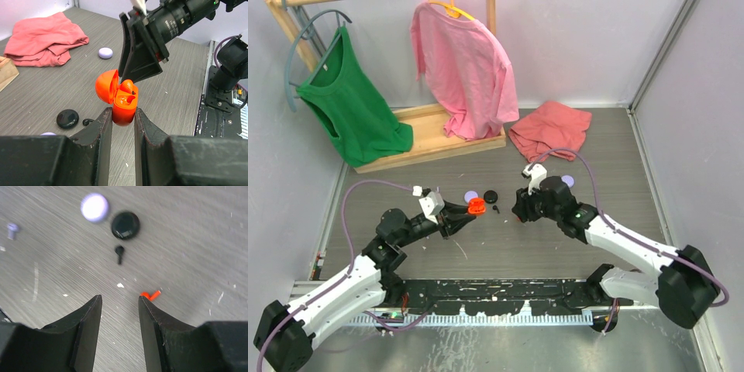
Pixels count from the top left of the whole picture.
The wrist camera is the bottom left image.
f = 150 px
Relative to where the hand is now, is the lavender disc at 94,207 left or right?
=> Left.
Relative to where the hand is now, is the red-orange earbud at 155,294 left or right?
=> Right.
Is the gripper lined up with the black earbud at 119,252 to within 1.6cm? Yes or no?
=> No.
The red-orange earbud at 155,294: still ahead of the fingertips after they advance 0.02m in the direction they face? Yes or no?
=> Yes.
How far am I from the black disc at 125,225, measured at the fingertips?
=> 0.143m.
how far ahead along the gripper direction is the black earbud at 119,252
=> 0.115m.
